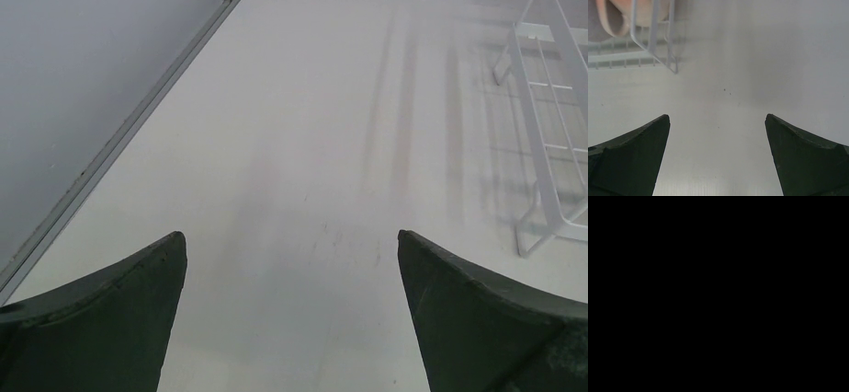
How far are the tips of the gripper jaws from the peach-pink cup seen at [612, 16] (inches)? Answer: 8.9 in.
